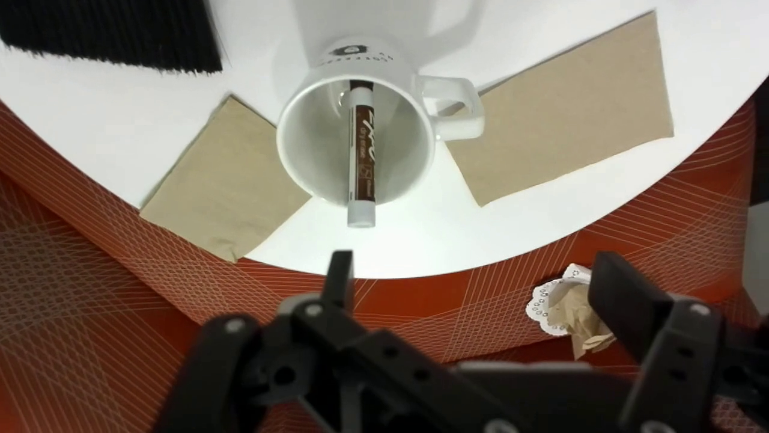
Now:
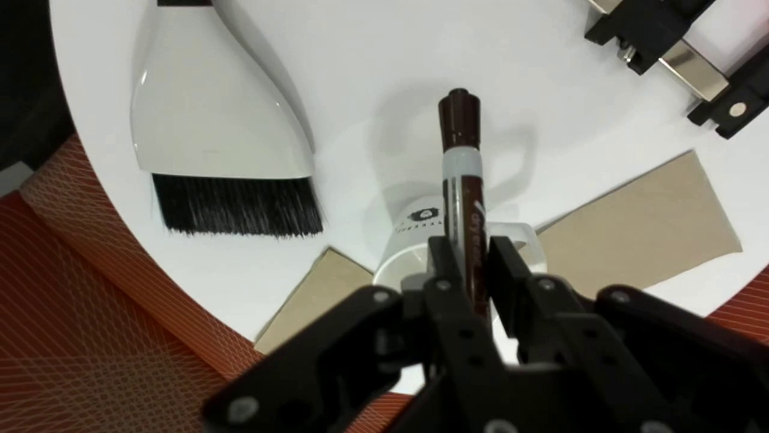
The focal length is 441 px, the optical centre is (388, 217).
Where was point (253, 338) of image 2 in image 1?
[138, 203]
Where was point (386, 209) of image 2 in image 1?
[303, 51]
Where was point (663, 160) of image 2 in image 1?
[622, 19]
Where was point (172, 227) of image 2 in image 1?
[12, 43]
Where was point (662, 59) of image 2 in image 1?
out of view
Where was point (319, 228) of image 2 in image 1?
[217, 66]
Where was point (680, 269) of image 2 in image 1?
[610, 152]
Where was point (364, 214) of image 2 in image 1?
[275, 54]
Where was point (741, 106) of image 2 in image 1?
out of view
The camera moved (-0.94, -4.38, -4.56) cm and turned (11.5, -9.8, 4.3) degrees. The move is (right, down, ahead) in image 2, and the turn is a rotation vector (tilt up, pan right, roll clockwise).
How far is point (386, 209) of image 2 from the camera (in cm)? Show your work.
Match in image 1: (303, 51)
Lens distortion: small
Corrected for the turn = (303, 51) rotated by (-11.5, 9.8, -4.3) degrees = (374, 152)
Parallax in y = 152 - 209 = -57 px
Pixels from centre = 152 - 217 = -65 px
Depth = (focal length * move down - pixels from centre * move ahead) / parallax = (441 * (-4.38) - (-65) * (-4.56)) / (-57) = (-1931.58 - 296.4) / (-57) = -2227.98 / (-57) = 39.1 cm
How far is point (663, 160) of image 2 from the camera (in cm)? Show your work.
Match in image 1: (622, 19)
Lens distortion: small
Corrected for the turn = (622, 19) rotated by (-11.5, 9.8, -4.3) degrees = (693, 83)
Parallax in y = 83 - 160 = -77 px
Pixels from centre = 83 - 217 = -134 px
Depth = (focal length * move down - pixels from centre * move ahead) / parallax = (441 * (-4.38) - (-134) * (-4.56)) / (-77) = (-1931.58 - 611.04) / (-77) = -2542.62 / (-77) = 33.0 cm
